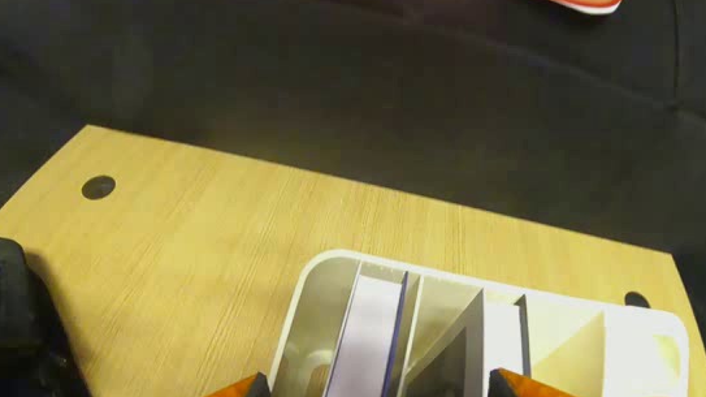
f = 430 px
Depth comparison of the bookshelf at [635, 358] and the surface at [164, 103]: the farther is the surface at [164, 103].
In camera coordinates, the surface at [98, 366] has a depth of 13.6 in.
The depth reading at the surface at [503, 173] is 20.7 in.
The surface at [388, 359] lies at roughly 7.1 in from the camera.
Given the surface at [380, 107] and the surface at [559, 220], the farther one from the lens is the surface at [559, 220].
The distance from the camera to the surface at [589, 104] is 15.5 in.
